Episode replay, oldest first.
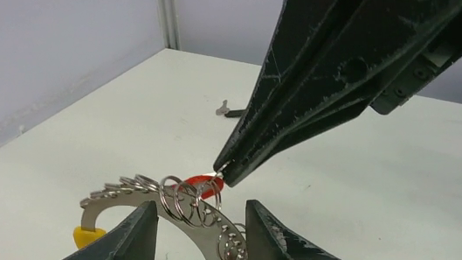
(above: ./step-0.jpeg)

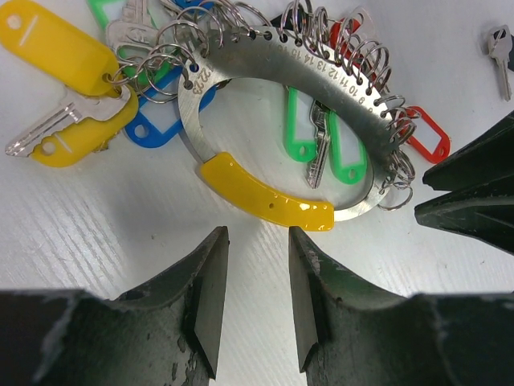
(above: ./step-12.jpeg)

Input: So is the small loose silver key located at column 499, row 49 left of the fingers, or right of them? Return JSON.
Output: {"result": "right"}
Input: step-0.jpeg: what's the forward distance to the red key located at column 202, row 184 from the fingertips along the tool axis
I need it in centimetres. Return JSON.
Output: {"result_cm": 1.4}
